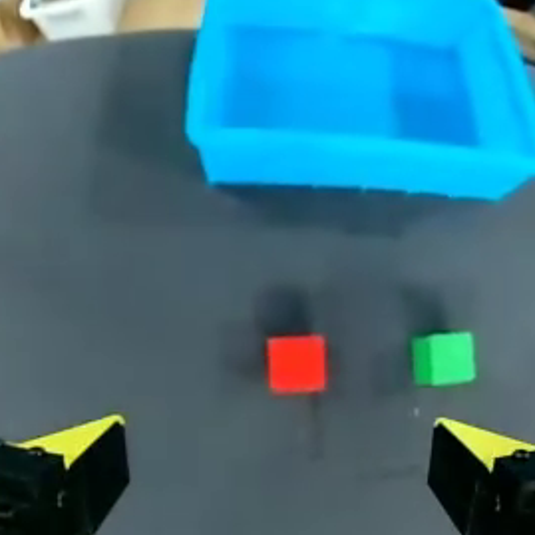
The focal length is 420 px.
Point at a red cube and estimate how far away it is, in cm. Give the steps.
Location: (297, 362)
Endpoints: (267, 364), (327, 364)
Size in pixels = 327 - 267 = 60 px
Actual size ≈ 3.3 cm
Distance = focal length · actual size / size in pixels = 420 · 3.3 / 60 = 23.1 cm
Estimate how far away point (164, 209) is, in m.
0.276
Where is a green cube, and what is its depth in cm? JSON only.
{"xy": [442, 360], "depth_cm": 23.6}
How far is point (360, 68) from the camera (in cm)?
31.1
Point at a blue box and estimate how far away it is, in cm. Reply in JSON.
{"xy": [341, 160], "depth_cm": 24.3}
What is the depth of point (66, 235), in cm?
26.8
